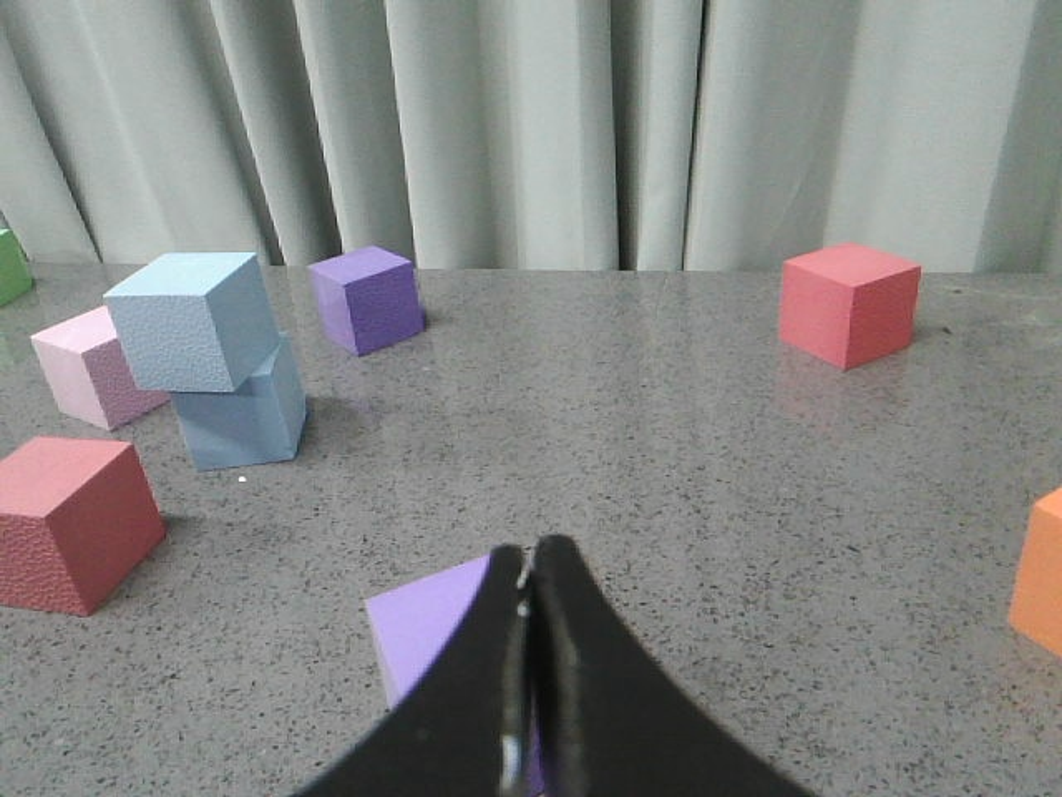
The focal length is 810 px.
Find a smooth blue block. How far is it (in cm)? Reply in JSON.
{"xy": [193, 314], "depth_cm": 43.3}
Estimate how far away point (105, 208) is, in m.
0.854
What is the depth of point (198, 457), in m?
0.494
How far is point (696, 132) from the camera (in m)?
0.680
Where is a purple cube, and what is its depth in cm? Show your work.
Pixel: (370, 308)
Endpoints: (357, 251), (380, 348)
Apparent size = √((380 - 357)² + (348 - 251)²) = 100 px
Real size ≈ 8.0 cm
Distance from the camera = focal length · real size / apparent size = 810 · 8.0 / 100 = 64.8 cm
